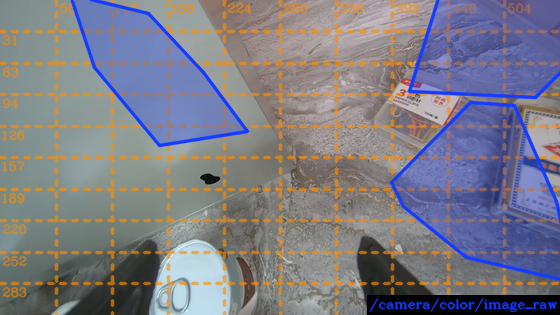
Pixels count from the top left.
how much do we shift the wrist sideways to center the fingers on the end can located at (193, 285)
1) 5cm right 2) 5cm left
2) 5cm left
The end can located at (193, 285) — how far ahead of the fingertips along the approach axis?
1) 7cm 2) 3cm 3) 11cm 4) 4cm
4) 4cm
